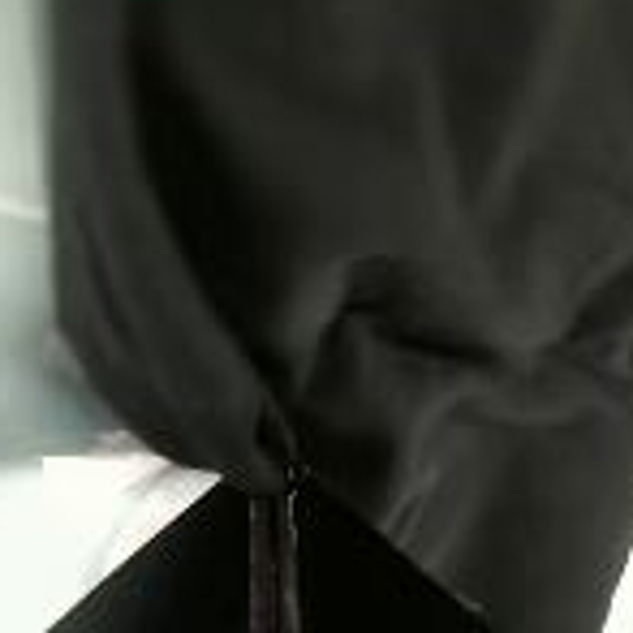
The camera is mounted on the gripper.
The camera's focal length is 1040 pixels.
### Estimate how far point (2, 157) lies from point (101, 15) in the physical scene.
Roughly 2 centimetres.

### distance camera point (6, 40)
Roughly 10 centimetres.

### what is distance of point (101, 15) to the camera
Roughly 10 centimetres.

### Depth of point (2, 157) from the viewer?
Roughly 11 centimetres.

